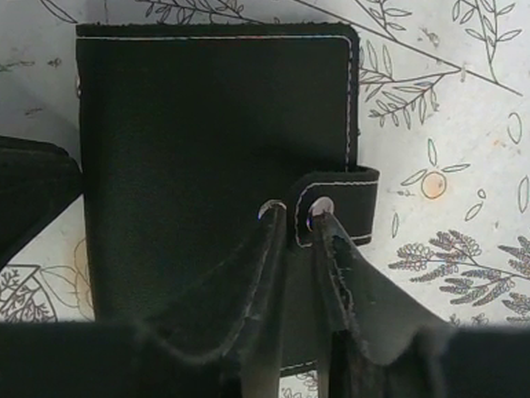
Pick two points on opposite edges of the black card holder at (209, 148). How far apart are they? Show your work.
Actual size ≈ 7.4 cm
Edge pixels: (83, 173), (356, 161)
Apparent size = sqrt((356 - 83)^2 + (173 - 161)^2) = 273 px
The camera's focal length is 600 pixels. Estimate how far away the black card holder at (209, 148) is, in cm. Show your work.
Distance from the camera = focal length * actual size / apparent size = 600 * 7.4 / 273 = 16.3 cm
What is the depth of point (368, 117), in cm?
18.7
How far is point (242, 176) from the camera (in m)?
0.161
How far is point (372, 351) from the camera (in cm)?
6.6
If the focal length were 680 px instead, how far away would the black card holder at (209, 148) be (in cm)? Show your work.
Distance from the camera = focal length * actual size / apparent size = 680 * 7.4 / 273 = 18.4 cm
